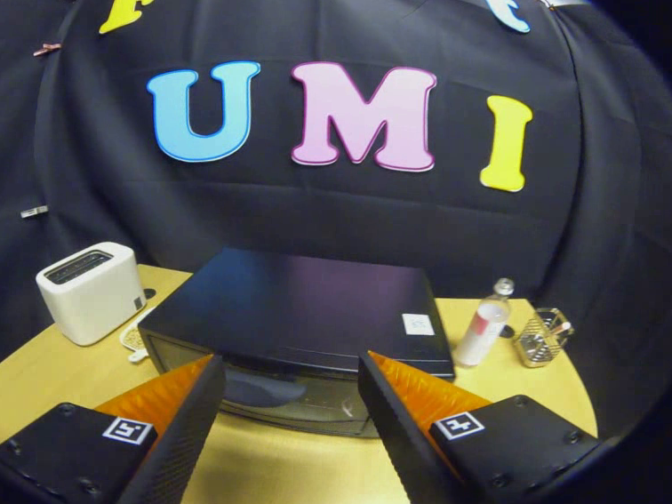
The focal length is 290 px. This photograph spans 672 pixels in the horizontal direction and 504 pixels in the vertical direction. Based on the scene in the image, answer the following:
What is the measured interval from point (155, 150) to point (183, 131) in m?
0.115

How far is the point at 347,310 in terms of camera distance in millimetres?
312

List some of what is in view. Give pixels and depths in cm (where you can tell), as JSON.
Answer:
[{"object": "clear bottle", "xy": [484, 325]}, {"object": "small glass container", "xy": [543, 338]}, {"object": "black toaster oven", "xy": [302, 311], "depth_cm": 30.5}, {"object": "yellow table", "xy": [279, 480]}, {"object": "white slot toaster", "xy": [91, 292], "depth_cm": 38.2}]

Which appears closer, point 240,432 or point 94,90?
point 240,432

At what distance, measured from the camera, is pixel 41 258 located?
0.591 m

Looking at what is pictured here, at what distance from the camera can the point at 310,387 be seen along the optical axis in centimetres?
24.3

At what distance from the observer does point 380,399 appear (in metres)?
0.111

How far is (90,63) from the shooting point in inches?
18.17

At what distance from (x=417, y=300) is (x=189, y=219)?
69.3cm

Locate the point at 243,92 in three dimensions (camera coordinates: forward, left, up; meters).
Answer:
(0.629, 0.227, 0.485)

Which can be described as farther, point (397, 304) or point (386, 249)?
point (386, 249)

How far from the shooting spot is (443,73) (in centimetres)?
63.4

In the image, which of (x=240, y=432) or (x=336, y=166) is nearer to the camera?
(x=240, y=432)

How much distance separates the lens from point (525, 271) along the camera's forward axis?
916 mm

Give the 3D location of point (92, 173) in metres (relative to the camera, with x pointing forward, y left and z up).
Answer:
(0.632, 0.739, 0.278)

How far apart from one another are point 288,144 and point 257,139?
0.085 m

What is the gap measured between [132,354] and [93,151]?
2.288 ft

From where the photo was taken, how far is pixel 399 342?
0.265 meters
